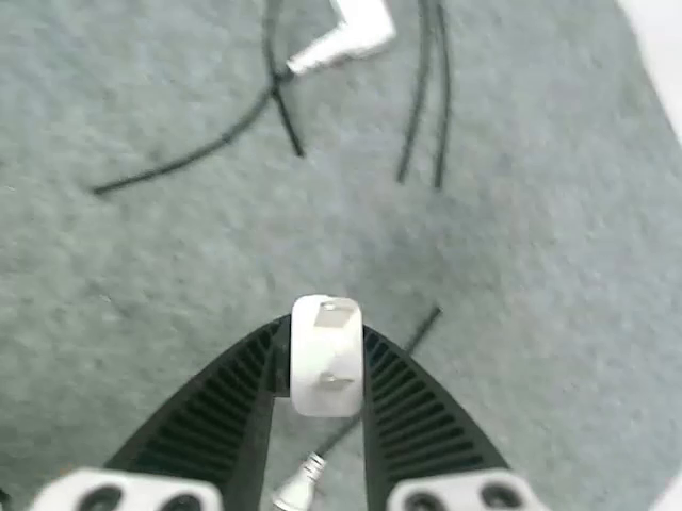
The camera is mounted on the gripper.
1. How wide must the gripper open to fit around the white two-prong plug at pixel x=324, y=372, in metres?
0.018
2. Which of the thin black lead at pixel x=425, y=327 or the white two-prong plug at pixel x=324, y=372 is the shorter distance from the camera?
white two-prong plug
